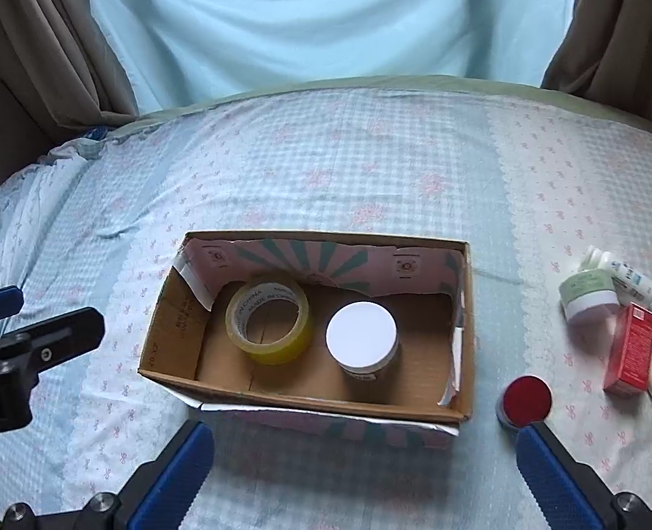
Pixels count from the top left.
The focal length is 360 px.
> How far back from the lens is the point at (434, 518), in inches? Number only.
10.4
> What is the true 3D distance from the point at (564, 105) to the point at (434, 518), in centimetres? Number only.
74.2
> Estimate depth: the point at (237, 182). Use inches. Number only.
22.8
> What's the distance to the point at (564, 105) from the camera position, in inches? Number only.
21.7
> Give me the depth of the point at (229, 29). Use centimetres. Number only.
83.0
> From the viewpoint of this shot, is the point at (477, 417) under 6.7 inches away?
No.
